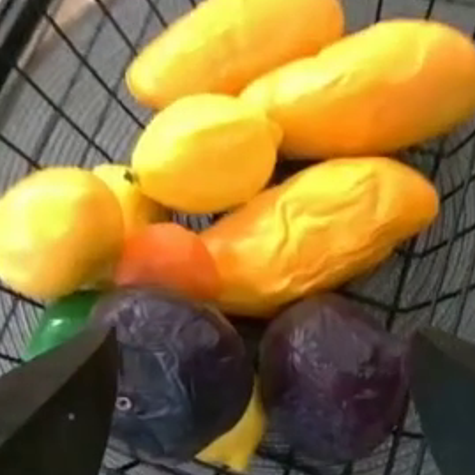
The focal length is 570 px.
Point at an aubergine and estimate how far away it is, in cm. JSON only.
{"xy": [331, 355], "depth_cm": 21.3}
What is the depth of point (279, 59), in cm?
27.3
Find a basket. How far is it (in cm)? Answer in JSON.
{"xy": [25, 106], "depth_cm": 34.5}
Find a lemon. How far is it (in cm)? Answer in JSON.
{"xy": [52, 223], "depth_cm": 21.5}
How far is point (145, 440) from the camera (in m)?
0.192
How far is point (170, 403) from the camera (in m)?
0.184
